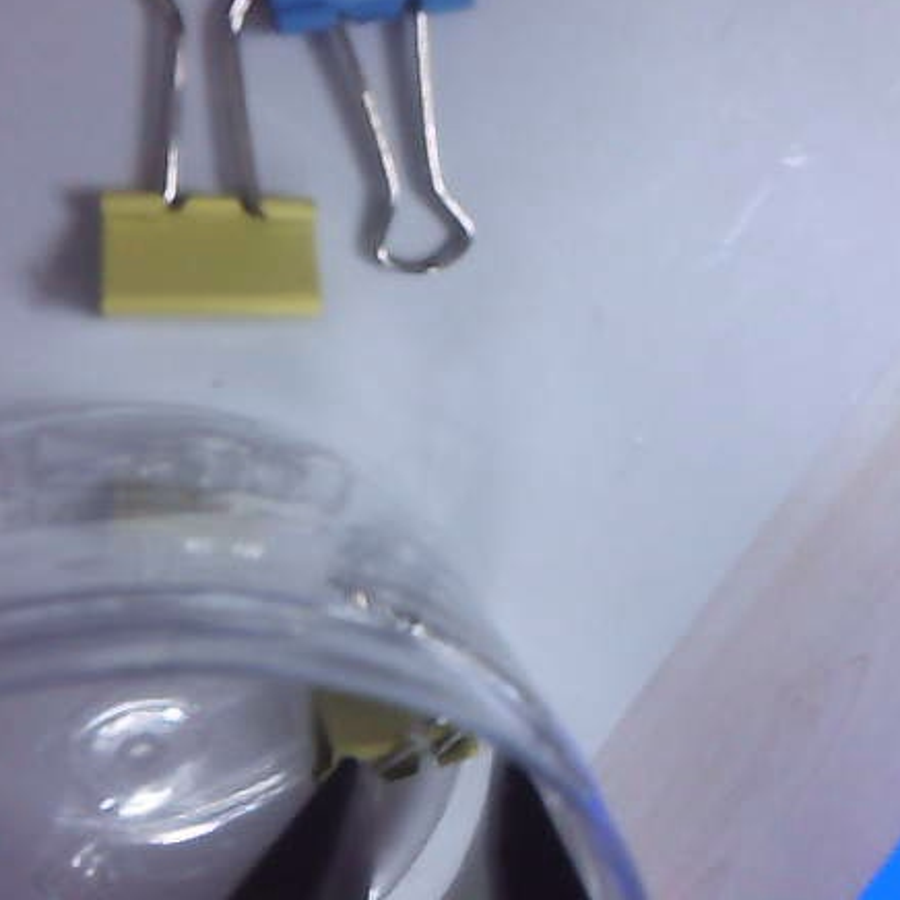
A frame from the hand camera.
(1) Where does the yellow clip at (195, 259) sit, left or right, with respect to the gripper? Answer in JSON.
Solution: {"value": "left"}
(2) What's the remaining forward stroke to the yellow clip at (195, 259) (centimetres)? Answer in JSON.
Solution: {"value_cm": 4.5}
